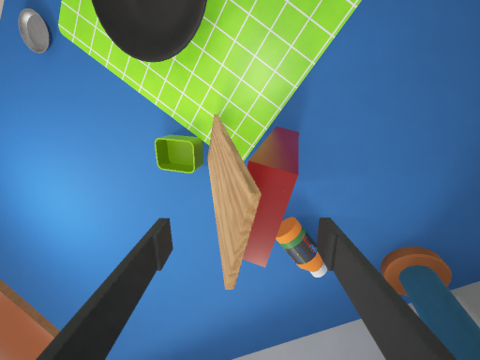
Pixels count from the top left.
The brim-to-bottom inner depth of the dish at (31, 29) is 0.3 in.
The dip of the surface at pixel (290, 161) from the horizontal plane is 90°.
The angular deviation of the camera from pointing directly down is 26°.
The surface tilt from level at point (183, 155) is 0°.
